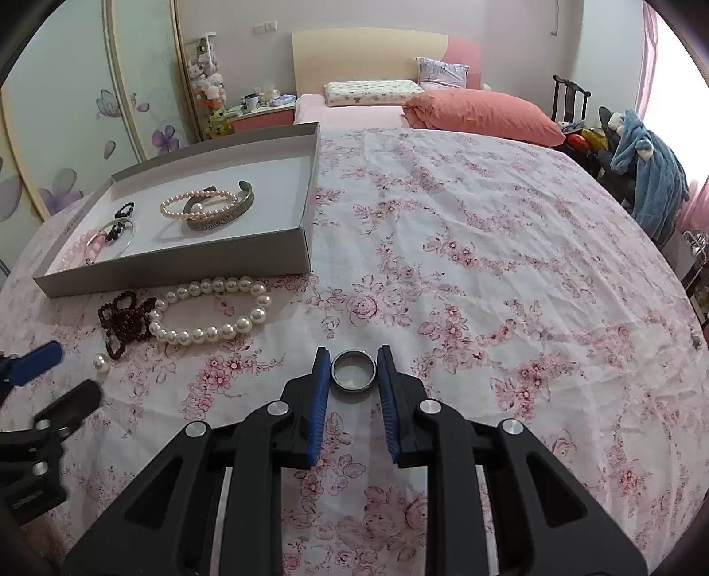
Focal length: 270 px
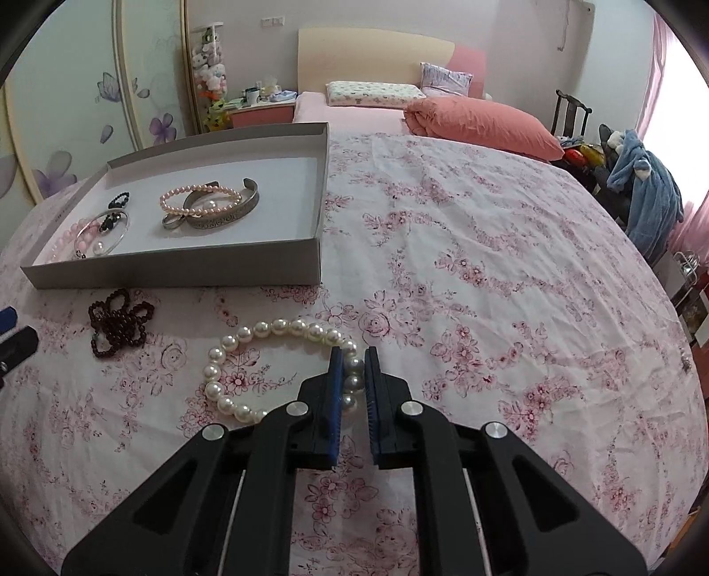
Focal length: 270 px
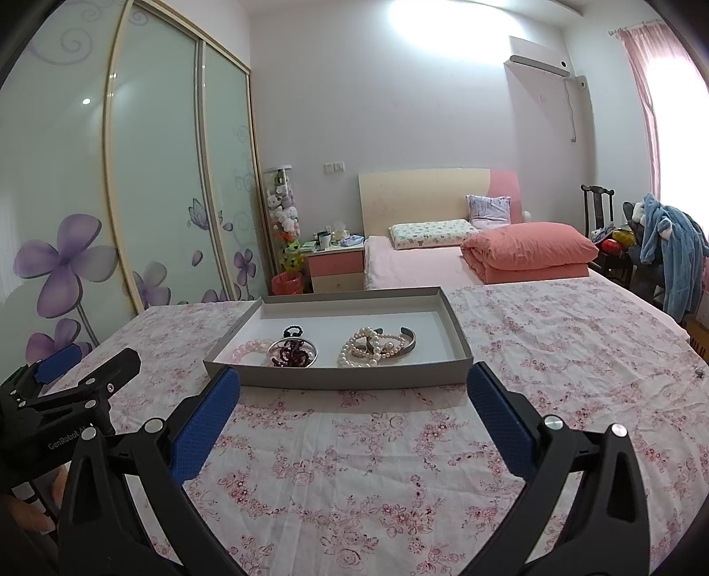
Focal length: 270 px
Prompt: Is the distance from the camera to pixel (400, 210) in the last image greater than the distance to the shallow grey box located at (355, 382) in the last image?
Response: yes

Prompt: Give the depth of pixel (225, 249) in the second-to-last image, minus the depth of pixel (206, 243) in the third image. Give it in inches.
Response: -53.6

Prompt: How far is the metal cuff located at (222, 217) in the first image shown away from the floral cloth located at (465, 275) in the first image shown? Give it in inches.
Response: 7.3

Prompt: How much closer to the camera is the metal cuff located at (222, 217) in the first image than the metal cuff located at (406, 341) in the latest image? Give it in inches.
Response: 6.7

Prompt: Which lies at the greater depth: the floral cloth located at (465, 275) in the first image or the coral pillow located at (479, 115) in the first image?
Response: coral pillow

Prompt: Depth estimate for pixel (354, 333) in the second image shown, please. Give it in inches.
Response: 5.5

